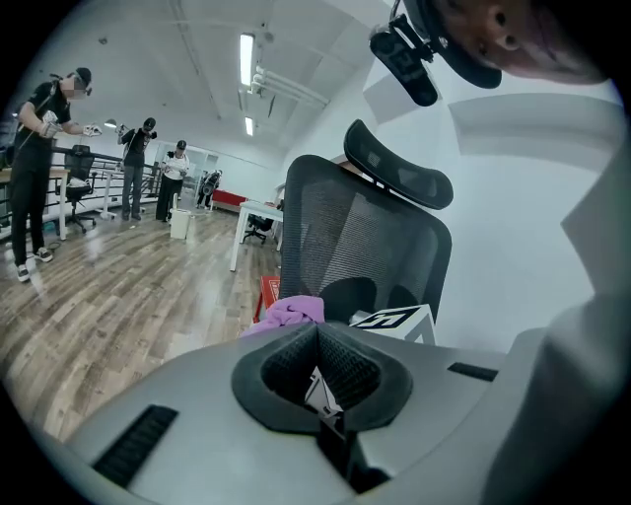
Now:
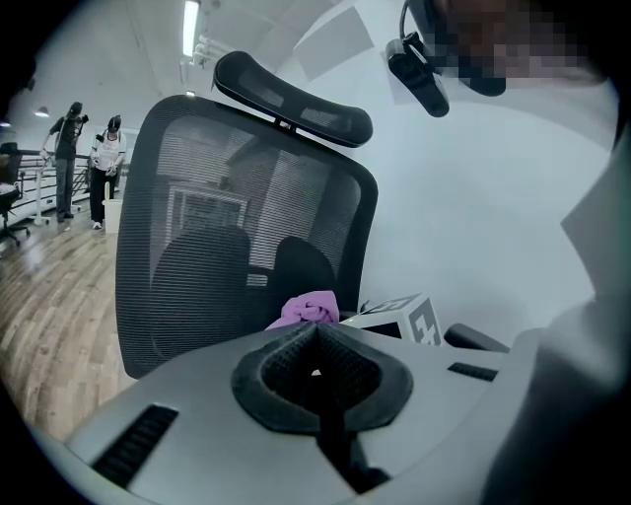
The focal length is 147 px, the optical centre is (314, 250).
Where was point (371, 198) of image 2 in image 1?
[446, 249]
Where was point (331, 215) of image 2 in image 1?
[418, 266]
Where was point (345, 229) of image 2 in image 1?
[425, 277]
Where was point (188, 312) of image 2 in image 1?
hidden
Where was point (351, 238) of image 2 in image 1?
[429, 284]
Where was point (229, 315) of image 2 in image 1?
hidden
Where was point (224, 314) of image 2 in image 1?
hidden
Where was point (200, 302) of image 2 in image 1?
hidden
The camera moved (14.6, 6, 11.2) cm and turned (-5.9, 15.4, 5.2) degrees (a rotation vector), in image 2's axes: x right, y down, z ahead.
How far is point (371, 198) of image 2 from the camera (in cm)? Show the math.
In image 1: (446, 249)
Lens distortion: too large to triangulate
Depth by eye ≈ 37.1 cm
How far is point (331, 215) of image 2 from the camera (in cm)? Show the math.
In image 1: (418, 266)
Lens distortion: too large to triangulate
Depth by eye ≈ 31.6 cm
